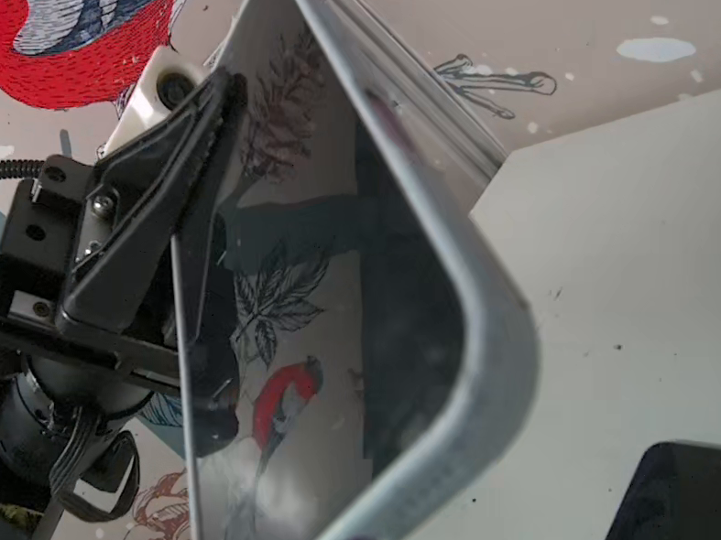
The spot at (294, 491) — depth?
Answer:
9.2 centimetres.
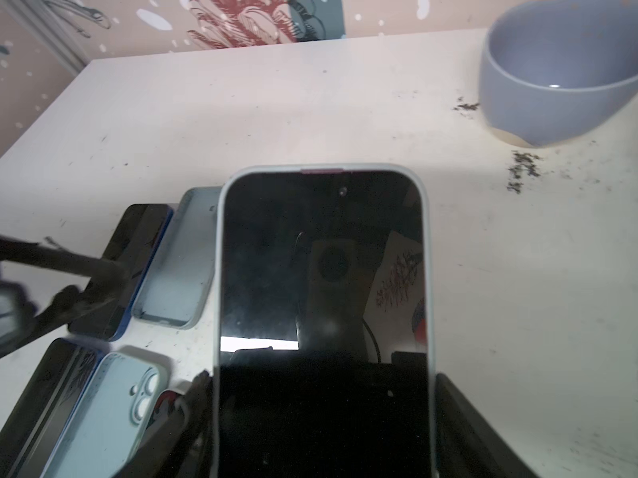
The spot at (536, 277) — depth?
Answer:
20.4 centimetres.
